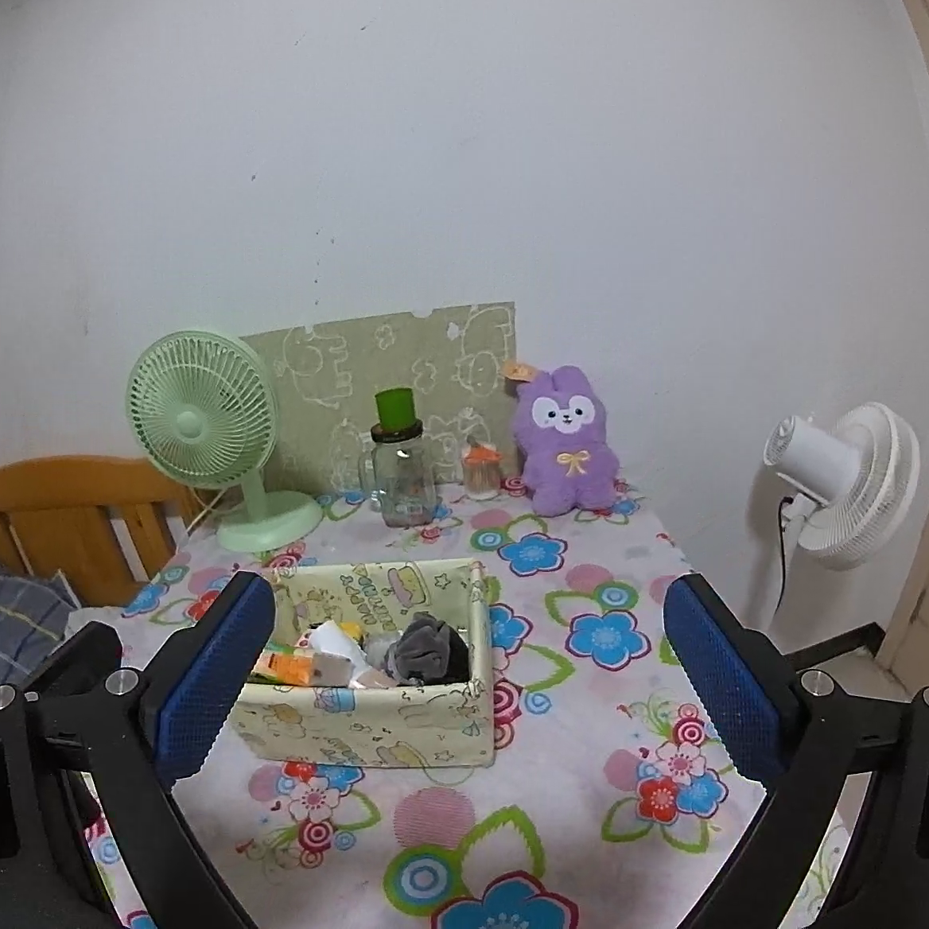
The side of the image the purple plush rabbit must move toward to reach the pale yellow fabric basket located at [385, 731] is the left.
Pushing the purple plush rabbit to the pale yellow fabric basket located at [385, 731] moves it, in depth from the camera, closer
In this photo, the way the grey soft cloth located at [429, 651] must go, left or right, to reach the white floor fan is right.
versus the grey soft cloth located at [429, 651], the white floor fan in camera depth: farther
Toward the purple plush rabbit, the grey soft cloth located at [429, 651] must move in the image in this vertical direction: up.
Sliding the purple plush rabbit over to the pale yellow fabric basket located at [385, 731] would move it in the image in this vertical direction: down.
